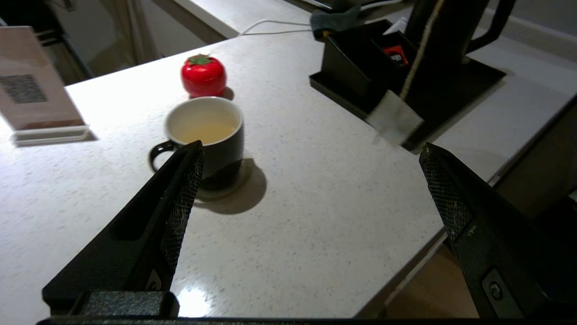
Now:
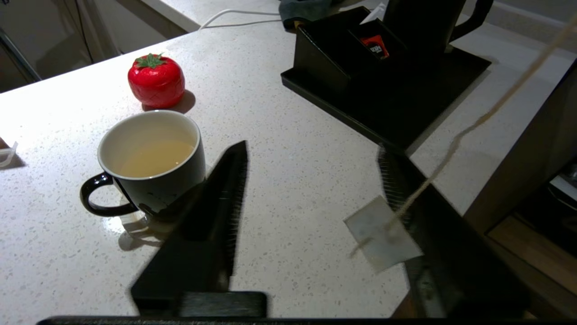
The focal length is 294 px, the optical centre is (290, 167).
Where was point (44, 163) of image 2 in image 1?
[111, 138]
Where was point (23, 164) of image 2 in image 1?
[96, 138]
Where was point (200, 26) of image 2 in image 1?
[239, 33]
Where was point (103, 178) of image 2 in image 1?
[168, 145]
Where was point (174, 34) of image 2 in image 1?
[214, 40]
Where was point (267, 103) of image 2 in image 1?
[295, 101]
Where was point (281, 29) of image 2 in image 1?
[311, 38]
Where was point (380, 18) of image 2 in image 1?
[402, 30]
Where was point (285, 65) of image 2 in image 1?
[313, 69]
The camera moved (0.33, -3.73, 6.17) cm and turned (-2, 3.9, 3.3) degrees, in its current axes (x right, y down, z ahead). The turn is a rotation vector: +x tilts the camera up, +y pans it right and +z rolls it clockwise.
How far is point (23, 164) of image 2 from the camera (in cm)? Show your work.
In image 1: (96, 138)
Lens distortion: too large to triangulate
Depth ≈ 36.6 cm
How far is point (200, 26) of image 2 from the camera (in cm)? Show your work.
In image 1: (239, 33)
Lens distortion: small
Corrected for the turn = (239, 33) rotated by (2, -3.9, -3.3) degrees = (209, 22)
Parallax in x = 209 - 200 = 9 px, too small to triangulate
Depth ≈ 64.6 cm
